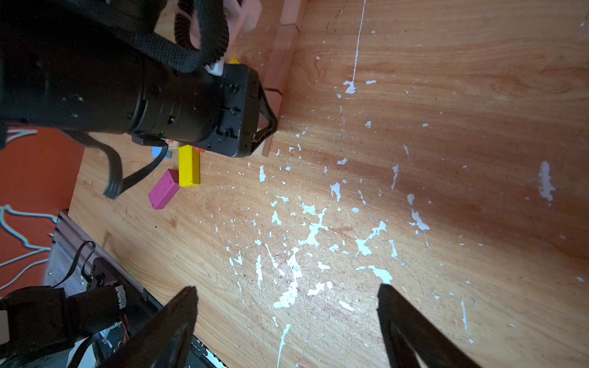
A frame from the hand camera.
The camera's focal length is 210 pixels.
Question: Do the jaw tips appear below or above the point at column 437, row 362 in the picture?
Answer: above

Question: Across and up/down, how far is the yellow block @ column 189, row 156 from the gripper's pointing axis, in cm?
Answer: 15.1 to the left, 2.1 down

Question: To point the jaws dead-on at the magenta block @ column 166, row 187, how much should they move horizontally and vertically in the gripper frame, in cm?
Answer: 19.2 to the left, 6.6 down

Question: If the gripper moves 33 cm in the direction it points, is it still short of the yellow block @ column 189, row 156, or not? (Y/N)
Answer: N

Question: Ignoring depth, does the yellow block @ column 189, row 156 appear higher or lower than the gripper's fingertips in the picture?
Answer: higher

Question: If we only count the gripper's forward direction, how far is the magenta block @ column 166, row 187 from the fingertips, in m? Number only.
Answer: 0.219

